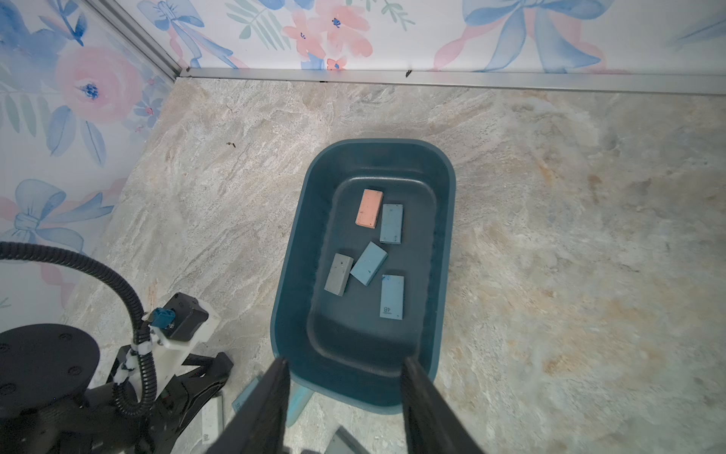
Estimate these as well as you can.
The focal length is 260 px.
the grey eraser located at (341,265) offset left or right (cm; count left as positive):
+0.8
end effector to the pink eraser located at (371,199) axial (cm):
24.1
closest to claw, the blue eraser located at (374,254) or the marble:
blue eraser
required lateral move for the pink eraser located at (371,199):
right
